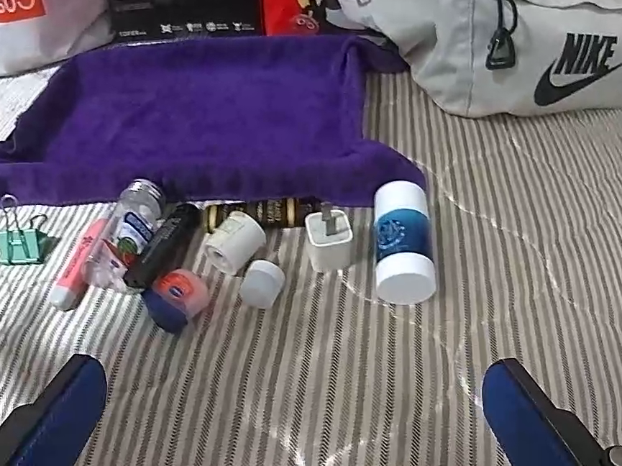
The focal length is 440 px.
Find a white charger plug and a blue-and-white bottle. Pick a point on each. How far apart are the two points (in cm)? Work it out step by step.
White charger plug: pixel (331, 240), depth ≈ 27.1 cm
Blue-and-white bottle: pixel (403, 242), depth ≈ 25.8 cm
Gap across the image ≈ 4.2 cm
Depth gap = 27.1 − 25.8 = 1.3 cm
Distance = √(gap across the image² + depth gap²) = √(4.2² + 1.3²) = 4.4 cm
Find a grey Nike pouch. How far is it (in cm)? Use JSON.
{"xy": [509, 19], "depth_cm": 31.3}
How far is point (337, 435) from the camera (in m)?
0.216
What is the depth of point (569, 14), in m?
0.321
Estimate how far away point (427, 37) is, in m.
0.368
